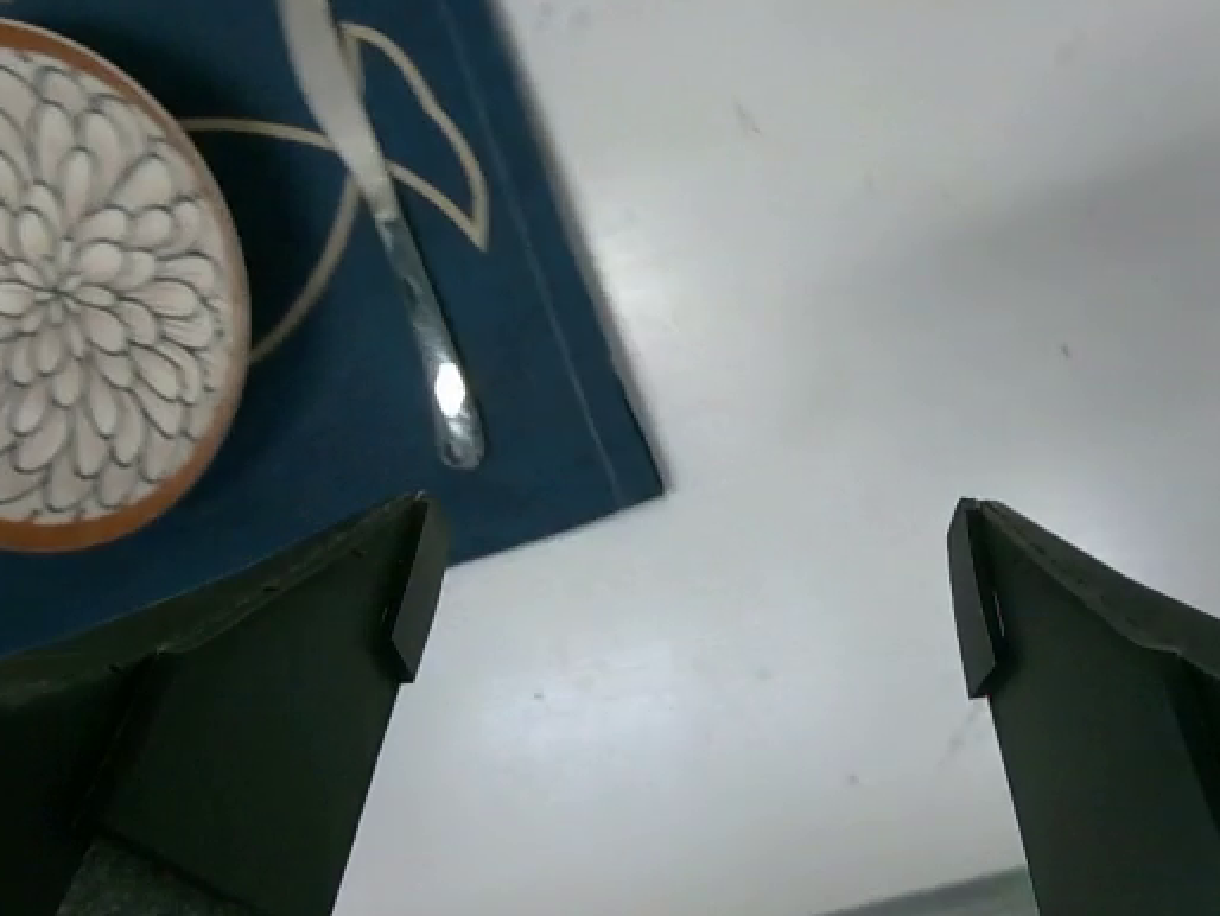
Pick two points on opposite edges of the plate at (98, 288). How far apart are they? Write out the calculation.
Physical size ~ 18.7 cm
Edges: (98, 58), (98, 542)
Apparent size = 542 - 58 = 484 px
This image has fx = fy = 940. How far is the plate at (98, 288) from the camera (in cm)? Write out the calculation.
Depth = focal length * physical size / apparent size = 940 * 18.7 / 484 = 36.3 cm
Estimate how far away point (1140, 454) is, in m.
0.366
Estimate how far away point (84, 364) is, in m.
0.390
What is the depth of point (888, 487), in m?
0.378
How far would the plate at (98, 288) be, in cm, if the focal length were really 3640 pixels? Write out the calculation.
Depth = focal length * physical size / apparent size = 3640 * 18.7 / 484 = 140.6 cm
